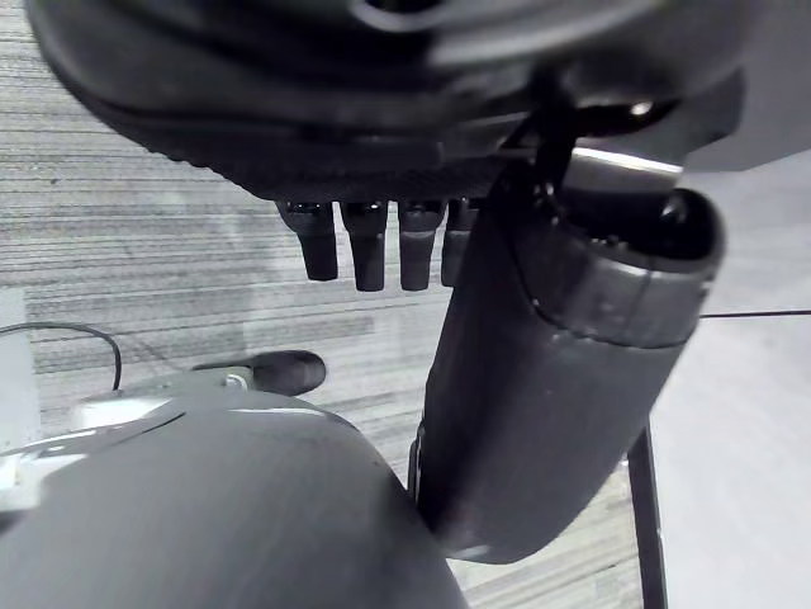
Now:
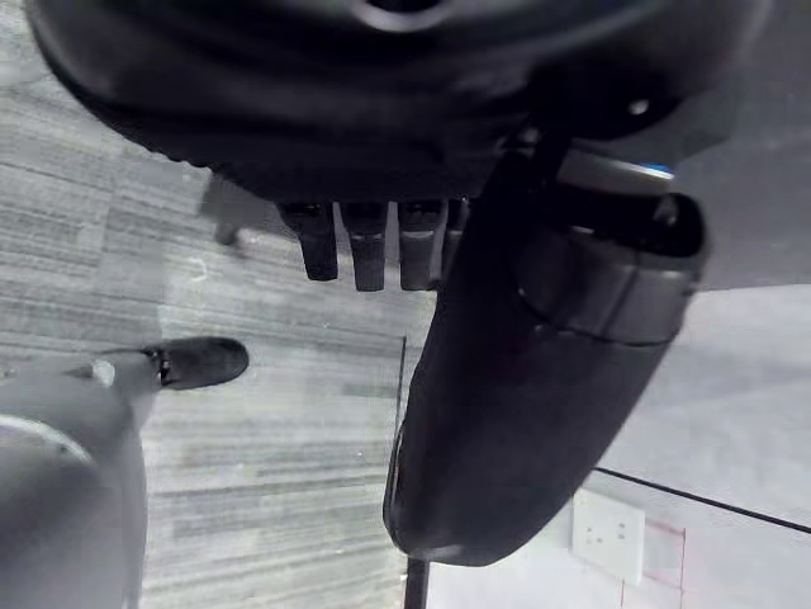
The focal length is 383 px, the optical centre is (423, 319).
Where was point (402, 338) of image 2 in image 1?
hidden
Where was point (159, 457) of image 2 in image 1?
hidden
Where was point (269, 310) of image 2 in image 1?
hidden
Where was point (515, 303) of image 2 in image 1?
on the gripper
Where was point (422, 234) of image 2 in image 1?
on the gripper
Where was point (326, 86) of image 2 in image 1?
on the gripper
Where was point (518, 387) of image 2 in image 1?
on the gripper
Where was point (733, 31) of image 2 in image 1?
on the gripper
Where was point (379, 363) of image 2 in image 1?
hidden
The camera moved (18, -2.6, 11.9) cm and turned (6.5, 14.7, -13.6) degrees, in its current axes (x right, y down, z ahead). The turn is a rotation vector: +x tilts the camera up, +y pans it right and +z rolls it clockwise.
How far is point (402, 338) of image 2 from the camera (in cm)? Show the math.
Match in image 1: hidden, so can't triangulate
Depth ≈ 75.5 cm
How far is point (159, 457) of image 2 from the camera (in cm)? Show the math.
Match in image 1: hidden, so can't triangulate
Depth ≈ 53.9 cm
